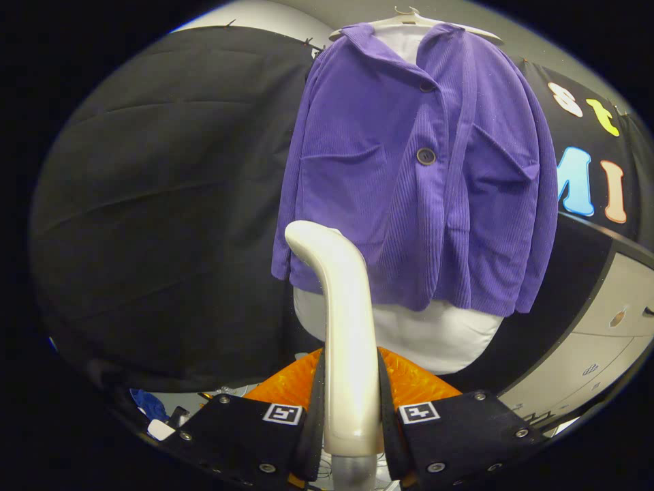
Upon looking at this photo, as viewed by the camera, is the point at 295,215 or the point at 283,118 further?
the point at 283,118

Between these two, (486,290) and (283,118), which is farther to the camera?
(283,118)

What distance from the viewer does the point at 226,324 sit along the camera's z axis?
0.856 metres

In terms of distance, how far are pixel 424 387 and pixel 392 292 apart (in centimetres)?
19.3

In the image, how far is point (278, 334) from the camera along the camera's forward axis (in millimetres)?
1062

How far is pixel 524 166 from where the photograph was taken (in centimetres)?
16.9

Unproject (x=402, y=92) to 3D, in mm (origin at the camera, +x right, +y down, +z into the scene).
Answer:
(90, -232, 213)

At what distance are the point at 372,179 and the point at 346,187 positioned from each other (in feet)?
0.128

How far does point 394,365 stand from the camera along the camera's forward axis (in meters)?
0.101

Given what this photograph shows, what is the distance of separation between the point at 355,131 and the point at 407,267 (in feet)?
0.712

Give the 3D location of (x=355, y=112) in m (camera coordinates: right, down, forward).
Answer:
(0.034, -0.216, 0.261)

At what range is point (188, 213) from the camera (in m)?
0.664

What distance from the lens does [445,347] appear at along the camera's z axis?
248 mm

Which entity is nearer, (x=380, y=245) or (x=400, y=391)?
(x=400, y=391)

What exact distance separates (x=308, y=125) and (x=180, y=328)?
90.8cm

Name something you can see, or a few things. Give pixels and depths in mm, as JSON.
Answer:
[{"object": "steamer handle", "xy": [343, 327], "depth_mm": 111}]

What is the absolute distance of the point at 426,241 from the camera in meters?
0.208

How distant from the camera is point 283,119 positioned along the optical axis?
2.660ft
